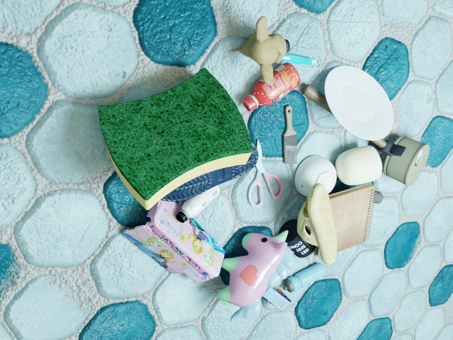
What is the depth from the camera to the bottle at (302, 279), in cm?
120.6
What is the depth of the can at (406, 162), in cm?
121.8
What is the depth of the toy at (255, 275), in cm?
103.7
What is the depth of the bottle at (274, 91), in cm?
96.9
